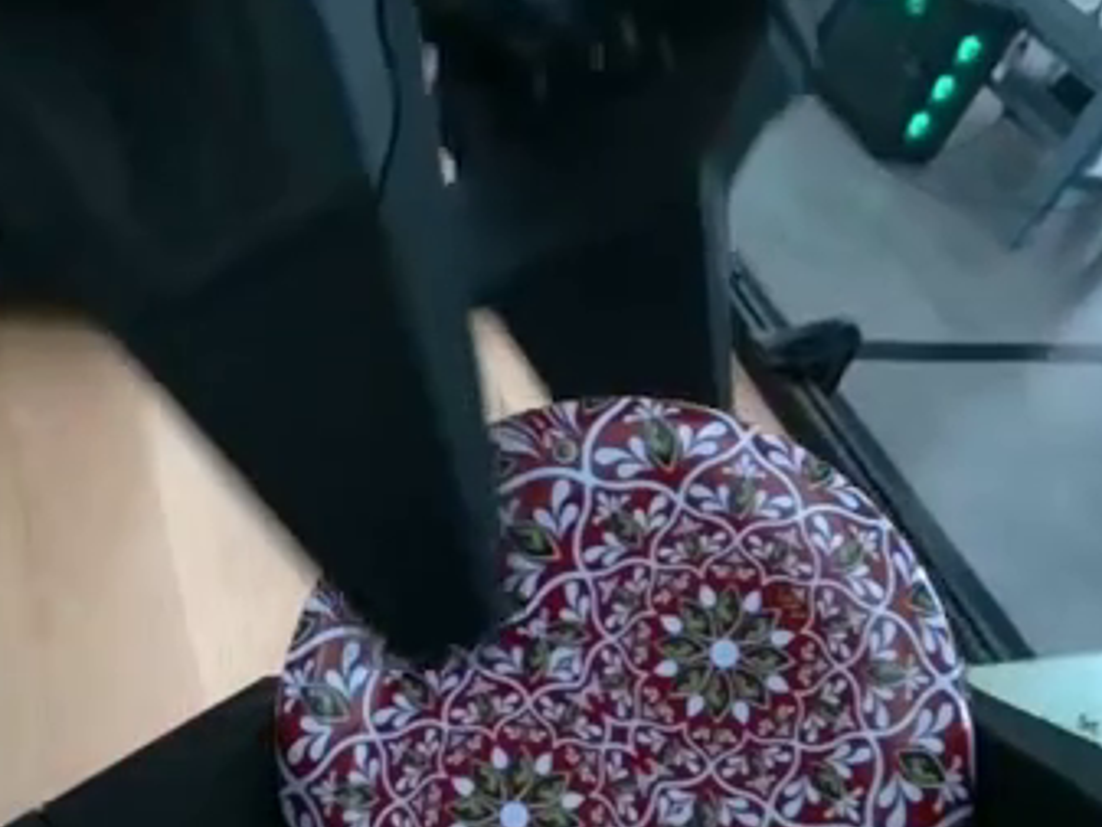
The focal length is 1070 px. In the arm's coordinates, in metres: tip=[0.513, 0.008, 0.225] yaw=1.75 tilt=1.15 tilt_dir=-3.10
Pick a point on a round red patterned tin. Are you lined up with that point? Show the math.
Round red patterned tin: at (626, 720)
Where the gripper would land if it went straight down: (623, 727)
Error right in the image ≈ -0.006 m
Error up in the image ≈ -0.008 m
Image right, in the arm's axes = (cos(yaw), sin(yaw)) = (cos(1.75), sin(1.75)) = (-0.178, 0.984)
Image up, in the arm's axes = (-sin(yaw), cos(yaw)) = (-0.984, -0.178)
Move = error right × image right + error up × image up = -0.006 × (-0.178, 0.984) + (-0.008) × (-0.984, -0.178) = (0.009, -0.004) m
Goal = tip + move = (0.513, 0.008) + (0.009, -0.004) = (0.522, 0.004) m
Distance to move = √(0.009² + (-0.004)²) = 0.010 m
Lined up (within 0.02 m)? 0.010 < 0.02, so yes
